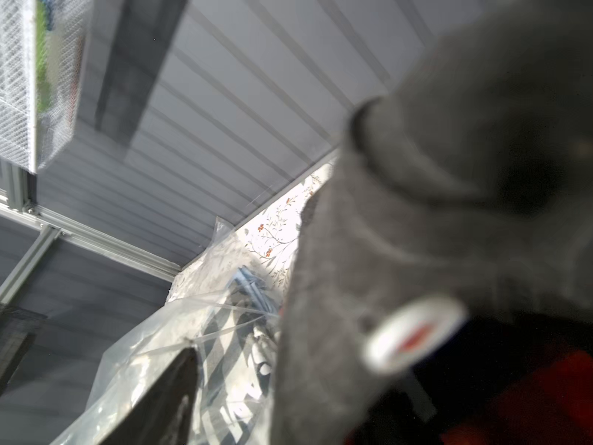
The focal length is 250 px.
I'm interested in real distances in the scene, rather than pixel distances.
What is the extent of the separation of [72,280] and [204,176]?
520 mm

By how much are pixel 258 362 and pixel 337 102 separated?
0.338 meters

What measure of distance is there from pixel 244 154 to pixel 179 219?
296 millimetres

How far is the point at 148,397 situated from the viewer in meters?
0.066

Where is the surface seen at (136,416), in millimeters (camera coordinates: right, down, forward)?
(-41, 46, 60)

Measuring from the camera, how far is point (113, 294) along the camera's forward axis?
27.64 inches

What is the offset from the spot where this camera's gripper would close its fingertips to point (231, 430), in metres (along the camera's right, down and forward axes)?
(-0.058, 0.148, 0.154)

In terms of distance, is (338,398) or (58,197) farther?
(58,197)

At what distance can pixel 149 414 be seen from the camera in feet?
0.198

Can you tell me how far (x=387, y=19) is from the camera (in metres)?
0.299

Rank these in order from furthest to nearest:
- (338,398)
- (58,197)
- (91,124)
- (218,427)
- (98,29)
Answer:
(58,197), (91,124), (98,29), (218,427), (338,398)

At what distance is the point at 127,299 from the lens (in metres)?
0.721

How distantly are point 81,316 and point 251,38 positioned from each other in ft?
2.544

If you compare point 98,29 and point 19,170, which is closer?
point 98,29

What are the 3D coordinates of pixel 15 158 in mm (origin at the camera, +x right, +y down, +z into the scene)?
(-406, -86, 319)

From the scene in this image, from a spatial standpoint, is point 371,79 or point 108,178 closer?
point 371,79

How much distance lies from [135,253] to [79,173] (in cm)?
31.4

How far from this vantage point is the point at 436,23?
0.301 metres

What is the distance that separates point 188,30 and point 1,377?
0.678 metres

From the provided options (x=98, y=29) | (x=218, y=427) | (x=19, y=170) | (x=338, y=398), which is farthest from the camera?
(x=19, y=170)

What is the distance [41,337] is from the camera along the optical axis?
0.567 meters

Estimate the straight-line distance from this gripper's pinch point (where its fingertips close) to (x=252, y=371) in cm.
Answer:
19.0

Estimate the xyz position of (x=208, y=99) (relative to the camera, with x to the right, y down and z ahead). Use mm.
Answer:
(-141, -181, 379)

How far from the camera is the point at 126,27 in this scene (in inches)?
12.08

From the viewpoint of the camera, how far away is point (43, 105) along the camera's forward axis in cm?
27.0

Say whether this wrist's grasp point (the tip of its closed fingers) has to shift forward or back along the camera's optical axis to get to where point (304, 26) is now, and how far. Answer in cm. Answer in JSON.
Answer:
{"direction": "forward", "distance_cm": 20.8}

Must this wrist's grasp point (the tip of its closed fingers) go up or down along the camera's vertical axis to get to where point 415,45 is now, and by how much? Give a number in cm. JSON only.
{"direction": "up", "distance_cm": 25.2}
